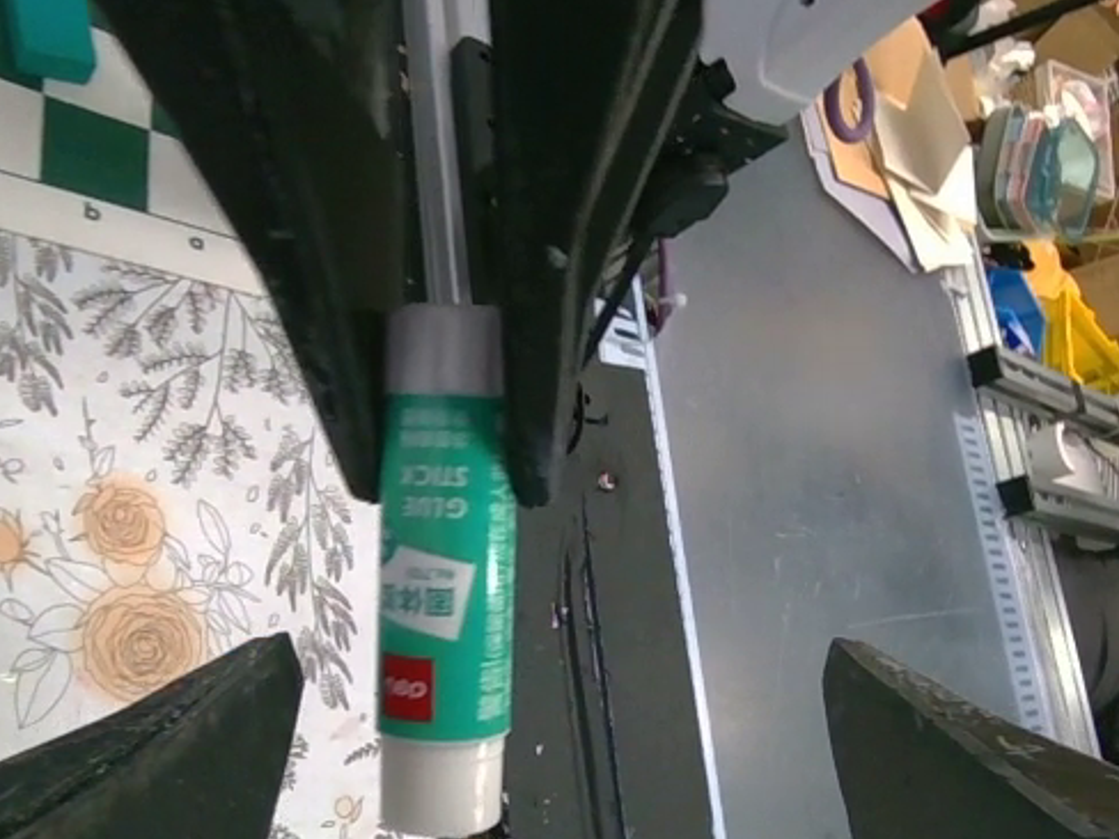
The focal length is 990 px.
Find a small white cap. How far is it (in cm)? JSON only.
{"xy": [439, 773], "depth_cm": 13.7}
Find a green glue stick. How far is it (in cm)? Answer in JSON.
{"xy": [445, 487], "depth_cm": 13.4}
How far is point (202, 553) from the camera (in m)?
0.345
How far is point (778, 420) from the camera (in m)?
0.599
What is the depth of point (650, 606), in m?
0.480
